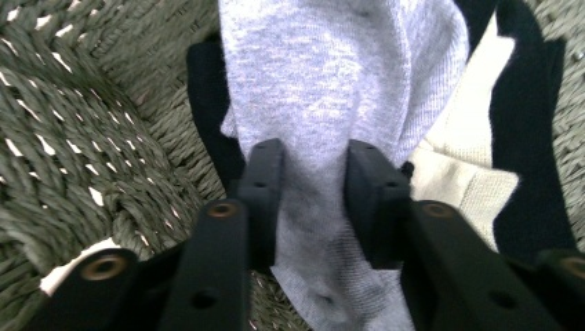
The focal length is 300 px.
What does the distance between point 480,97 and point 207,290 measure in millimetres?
121

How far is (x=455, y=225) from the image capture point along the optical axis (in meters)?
0.067

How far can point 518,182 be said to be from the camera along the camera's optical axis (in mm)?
127

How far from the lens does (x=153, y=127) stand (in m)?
0.152

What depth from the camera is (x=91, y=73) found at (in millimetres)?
136

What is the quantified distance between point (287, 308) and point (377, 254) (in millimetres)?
93

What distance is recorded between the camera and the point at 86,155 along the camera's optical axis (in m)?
0.101

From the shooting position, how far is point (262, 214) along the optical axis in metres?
0.078

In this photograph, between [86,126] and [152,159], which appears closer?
[86,126]

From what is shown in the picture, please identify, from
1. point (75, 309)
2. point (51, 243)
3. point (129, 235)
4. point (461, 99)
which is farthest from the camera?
point (461, 99)

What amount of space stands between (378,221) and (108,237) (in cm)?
7.9

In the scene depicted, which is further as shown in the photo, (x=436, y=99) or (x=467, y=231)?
(x=436, y=99)

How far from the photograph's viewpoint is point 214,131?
0.406 feet

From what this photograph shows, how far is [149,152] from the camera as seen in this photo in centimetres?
13.6

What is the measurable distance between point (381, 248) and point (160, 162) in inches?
4.22

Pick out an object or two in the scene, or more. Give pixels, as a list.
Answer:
- light grey knitted sock (331, 104)

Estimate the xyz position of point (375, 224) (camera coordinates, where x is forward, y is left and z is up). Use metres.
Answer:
(0.080, -0.023, -0.016)

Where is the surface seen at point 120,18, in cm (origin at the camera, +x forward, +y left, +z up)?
(13.9, 8.0, 6.9)
